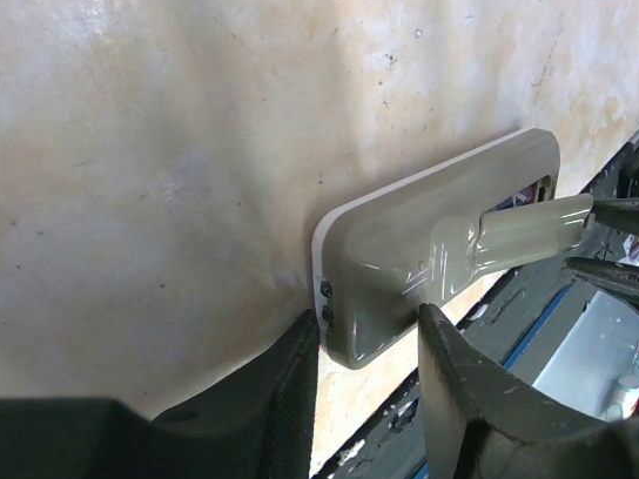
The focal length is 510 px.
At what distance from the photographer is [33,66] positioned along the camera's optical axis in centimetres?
8.4

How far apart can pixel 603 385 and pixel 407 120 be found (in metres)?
0.547

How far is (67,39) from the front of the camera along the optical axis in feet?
0.282

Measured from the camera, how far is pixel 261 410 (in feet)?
0.247

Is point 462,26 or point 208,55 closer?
point 208,55

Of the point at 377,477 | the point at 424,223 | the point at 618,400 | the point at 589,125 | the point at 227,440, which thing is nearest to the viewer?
the point at 227,440

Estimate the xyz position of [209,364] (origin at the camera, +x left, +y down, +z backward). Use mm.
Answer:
(27, 32, -130)

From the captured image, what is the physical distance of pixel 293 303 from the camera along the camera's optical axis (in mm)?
145

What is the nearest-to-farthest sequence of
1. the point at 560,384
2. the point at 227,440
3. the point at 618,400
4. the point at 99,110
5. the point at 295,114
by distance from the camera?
1. the point at 227,440
2. the point at 99,110
3. the point at 295,114
4. the point at 560,384
5. the point at 618,400

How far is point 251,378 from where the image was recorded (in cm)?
9.2

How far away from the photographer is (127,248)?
10.5 centimetres

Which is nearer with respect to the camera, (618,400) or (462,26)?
(462,26)

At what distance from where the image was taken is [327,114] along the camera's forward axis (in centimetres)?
13.1

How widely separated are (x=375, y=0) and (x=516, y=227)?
8.6cm

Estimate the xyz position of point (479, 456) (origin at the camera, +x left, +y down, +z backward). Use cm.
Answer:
(-2.1, 2.9, -6.5)

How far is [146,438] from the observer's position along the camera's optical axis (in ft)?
0.116

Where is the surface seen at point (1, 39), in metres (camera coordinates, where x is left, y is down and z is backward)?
(0.047, -0.030, -0.080)

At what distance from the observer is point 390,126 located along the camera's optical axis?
150mm

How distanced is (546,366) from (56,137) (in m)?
0.351

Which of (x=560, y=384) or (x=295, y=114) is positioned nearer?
(x=295, y=114)

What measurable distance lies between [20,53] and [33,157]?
16mm

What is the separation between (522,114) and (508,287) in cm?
9.3
